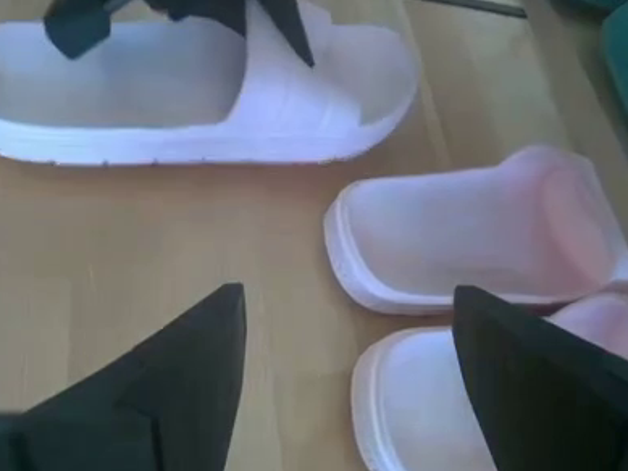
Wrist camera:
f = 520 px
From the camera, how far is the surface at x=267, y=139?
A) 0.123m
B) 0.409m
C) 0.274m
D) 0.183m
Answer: C
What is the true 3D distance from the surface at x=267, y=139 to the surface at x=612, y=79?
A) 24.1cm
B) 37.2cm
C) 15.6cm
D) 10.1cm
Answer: C
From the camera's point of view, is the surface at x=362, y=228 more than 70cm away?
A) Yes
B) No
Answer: B
